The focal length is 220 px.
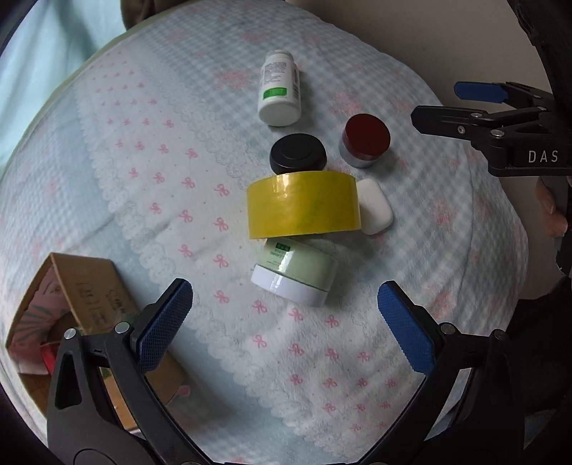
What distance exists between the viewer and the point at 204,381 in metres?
0.186

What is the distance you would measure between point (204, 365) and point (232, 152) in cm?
24.3

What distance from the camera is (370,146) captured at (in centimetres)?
21.2

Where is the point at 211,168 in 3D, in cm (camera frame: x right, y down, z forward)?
(-8.4, -5.7, 23.3)

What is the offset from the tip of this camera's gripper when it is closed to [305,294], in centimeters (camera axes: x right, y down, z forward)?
(1.5, 2.2, 2.9)

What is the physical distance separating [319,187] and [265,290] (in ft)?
0.410

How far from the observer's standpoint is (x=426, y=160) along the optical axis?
25.4 centimetres

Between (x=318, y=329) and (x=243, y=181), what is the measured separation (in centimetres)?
17.6

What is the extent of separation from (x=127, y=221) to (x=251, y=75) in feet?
0.830

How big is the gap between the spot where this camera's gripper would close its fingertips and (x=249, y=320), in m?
0.109

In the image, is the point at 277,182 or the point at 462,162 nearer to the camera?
the point at 277,182

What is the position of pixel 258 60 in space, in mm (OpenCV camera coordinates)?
(-42, -238, 267)

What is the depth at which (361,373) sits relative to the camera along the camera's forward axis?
0.195 meters

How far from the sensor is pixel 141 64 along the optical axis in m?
0.257

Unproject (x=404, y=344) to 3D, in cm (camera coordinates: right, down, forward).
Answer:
(5.2, 5.5, 7.6)

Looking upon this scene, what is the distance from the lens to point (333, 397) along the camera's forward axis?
0.613ft

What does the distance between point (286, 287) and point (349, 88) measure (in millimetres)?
273

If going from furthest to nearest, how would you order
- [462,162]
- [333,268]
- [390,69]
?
[390,69] > [462,162] > [333,268]

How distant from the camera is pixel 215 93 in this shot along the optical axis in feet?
0.824

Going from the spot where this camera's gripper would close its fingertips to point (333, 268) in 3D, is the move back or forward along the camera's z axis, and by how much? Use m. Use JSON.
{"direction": "forward", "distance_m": 0.044}

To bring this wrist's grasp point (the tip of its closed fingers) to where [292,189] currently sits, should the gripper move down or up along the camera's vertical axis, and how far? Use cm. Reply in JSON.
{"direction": "up", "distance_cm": 5.4}

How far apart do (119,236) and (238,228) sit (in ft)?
0.494

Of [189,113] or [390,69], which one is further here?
[390,69]

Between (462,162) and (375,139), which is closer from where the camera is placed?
(375,139)

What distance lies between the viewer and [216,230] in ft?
0.728

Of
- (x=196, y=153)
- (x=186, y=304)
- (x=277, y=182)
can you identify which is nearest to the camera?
(x=186, y=304)

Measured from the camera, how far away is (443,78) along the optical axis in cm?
34.3
